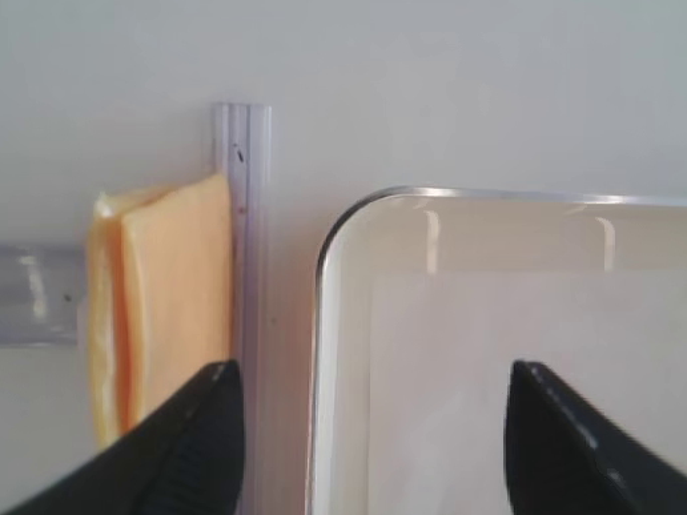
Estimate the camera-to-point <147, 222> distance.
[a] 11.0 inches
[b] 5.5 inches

[b]

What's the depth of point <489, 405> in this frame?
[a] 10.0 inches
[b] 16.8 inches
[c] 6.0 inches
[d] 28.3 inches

[a]

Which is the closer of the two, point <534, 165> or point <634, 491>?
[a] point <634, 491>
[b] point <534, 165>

[a]

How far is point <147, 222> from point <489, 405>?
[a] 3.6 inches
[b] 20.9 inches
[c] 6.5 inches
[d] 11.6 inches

[c]

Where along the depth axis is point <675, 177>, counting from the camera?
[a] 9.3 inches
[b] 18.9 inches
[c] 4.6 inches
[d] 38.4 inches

[a]

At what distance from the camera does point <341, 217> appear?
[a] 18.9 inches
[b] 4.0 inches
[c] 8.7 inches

[c]

